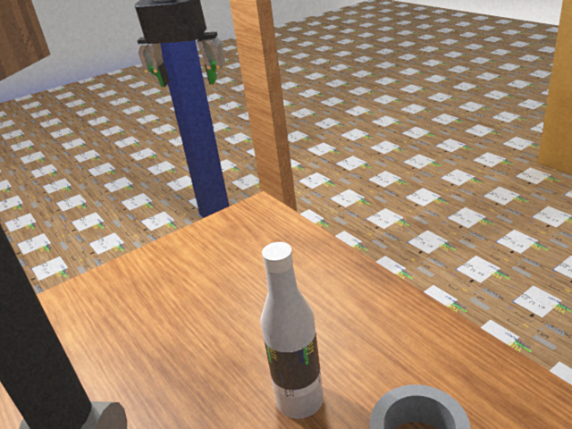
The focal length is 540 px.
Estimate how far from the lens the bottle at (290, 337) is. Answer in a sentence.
The camera is 578 mm from the bottle at (290, 337).

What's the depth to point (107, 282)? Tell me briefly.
Roughly 924 mm.

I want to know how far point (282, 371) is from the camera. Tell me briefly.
Around 609 mm.

